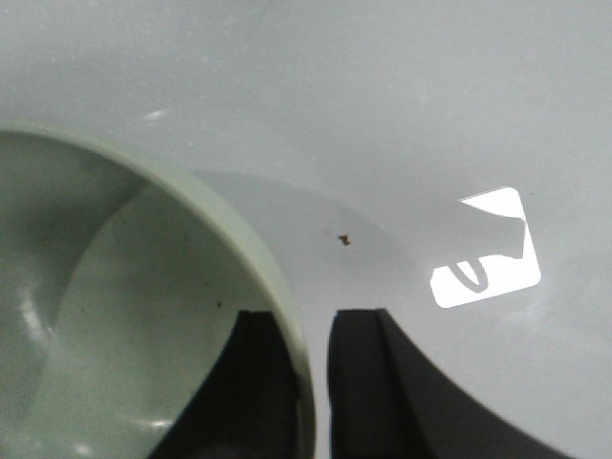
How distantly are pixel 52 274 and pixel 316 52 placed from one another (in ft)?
0.38

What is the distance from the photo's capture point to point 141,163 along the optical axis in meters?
0.15

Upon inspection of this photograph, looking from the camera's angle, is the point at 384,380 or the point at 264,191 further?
the point at 264,191

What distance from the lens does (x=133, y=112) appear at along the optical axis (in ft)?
0.53

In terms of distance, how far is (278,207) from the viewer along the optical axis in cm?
16.3

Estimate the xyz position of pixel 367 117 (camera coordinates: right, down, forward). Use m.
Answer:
(0.021, -0.033, 0.153)

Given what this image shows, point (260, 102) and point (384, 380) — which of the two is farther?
point (260, 102)

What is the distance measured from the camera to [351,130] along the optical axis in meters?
0.15

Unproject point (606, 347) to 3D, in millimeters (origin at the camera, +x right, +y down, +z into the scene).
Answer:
(102, 43, 159)

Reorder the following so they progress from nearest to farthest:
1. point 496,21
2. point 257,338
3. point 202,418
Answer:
point 202,418
point 257,338
point 496,21

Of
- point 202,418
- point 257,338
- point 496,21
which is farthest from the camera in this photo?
point 496,21

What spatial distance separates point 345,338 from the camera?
10.0 centimetres

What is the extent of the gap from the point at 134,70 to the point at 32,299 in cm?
8.4

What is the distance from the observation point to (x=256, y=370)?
8.9 cm

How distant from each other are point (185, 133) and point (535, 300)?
0.13 m

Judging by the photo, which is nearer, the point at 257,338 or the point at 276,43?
the point at 257,338

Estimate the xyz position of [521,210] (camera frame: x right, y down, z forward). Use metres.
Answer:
(0.071, -0.002, 0.153)

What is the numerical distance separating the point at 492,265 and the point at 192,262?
102mm

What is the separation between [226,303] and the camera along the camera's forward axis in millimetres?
164

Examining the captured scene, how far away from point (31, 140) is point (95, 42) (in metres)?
0.04

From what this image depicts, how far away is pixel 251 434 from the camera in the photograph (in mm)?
73

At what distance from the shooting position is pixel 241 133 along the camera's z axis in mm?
158

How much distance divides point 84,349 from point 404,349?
12.2 cm
